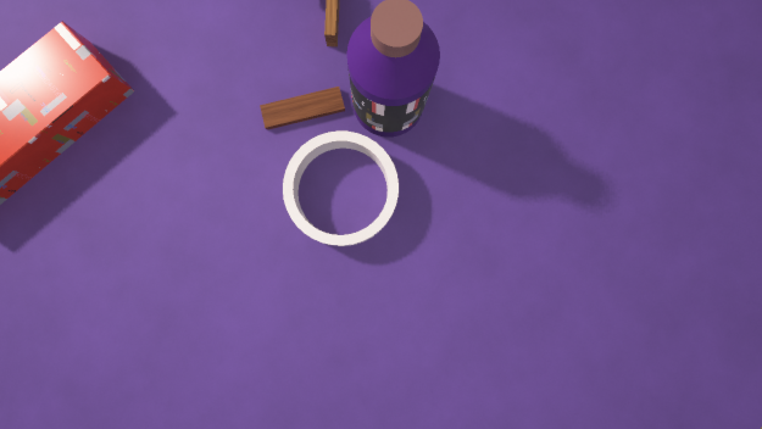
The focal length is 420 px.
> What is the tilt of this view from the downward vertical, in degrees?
6
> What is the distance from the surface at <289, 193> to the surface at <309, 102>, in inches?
3.3
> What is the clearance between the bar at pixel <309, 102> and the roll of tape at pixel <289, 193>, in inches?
0.9
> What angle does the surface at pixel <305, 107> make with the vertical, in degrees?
90
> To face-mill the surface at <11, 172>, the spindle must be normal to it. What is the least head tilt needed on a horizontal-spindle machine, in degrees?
0
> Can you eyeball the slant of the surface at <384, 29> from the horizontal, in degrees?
0
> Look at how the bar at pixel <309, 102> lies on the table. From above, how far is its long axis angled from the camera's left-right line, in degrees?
14
